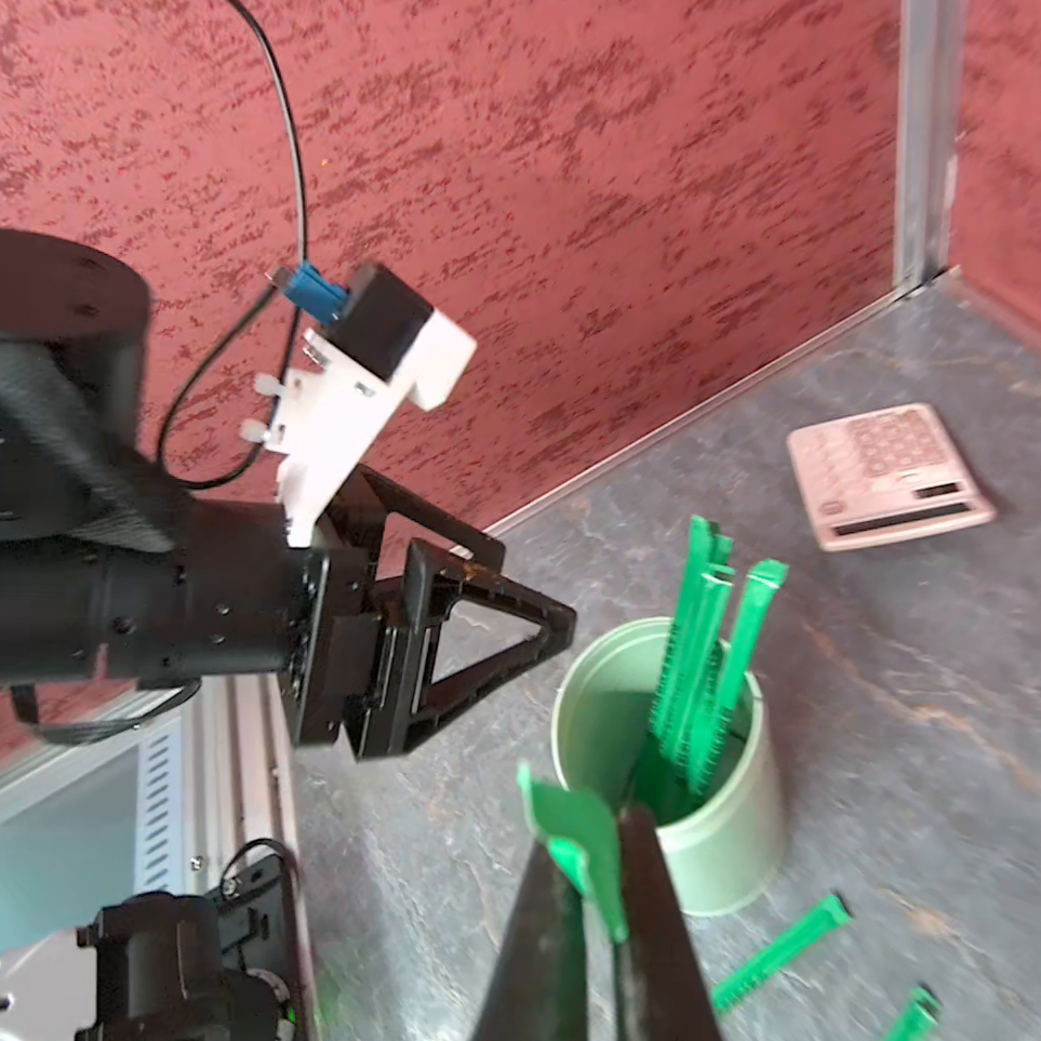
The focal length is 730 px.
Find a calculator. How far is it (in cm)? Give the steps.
Position in the image: (881, 468)
Opposite edges: (803, 496), (962, 459)
Size in the image = √((962 − 803)² + (496 − 459)²) = 163 px
Actual size ≈ 12.4 cm
Distance = focal length × actual size / size in the image = 730 × 12.4 / 163 = 55.5 cm
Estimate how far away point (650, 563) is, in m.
0.606
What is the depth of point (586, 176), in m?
0.565
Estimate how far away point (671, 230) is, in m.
0.627
